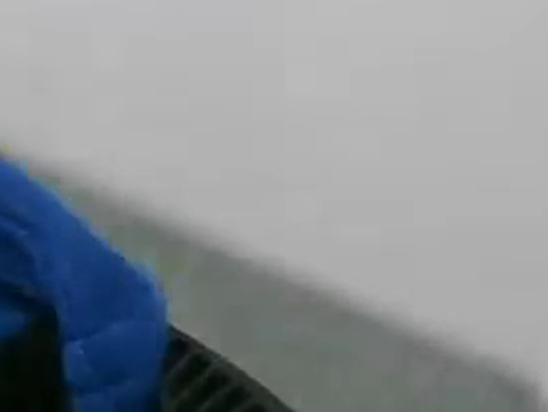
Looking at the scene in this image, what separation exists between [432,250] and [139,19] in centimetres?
29.8

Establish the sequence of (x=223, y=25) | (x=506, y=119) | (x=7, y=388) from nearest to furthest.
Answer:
(x=7, y=388) → (x=223, y=25) → (x=506, y=119)

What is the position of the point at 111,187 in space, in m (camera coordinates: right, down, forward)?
(-0.105, -0.011, 0.578)

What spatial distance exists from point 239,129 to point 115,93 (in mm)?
88

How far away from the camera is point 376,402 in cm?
58.4

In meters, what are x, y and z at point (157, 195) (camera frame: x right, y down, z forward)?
(-0.078, -0.007, 0.599)

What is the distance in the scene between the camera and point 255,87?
584mm

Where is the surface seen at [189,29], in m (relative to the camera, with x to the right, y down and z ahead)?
(-0.052, -0.109, 0.550)

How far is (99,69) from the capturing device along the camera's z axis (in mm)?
565

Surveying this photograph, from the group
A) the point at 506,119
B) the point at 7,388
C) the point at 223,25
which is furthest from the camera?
the point at 506,119

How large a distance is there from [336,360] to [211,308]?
0.298 feet

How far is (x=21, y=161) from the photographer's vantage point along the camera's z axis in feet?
1.836

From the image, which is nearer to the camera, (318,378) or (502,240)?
(318,378)

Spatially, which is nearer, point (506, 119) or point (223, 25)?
point (223, 25)

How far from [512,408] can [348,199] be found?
18.2 centimetres

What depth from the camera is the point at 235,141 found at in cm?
61.3

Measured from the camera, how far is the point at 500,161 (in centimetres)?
66.3

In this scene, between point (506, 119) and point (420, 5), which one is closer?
point (420, 5)

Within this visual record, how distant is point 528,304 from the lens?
75.8 cm

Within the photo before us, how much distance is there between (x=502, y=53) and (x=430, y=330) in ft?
0.656

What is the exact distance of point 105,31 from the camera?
0.547 m

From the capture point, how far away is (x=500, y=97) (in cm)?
62.3

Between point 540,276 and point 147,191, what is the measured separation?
0.337 meters
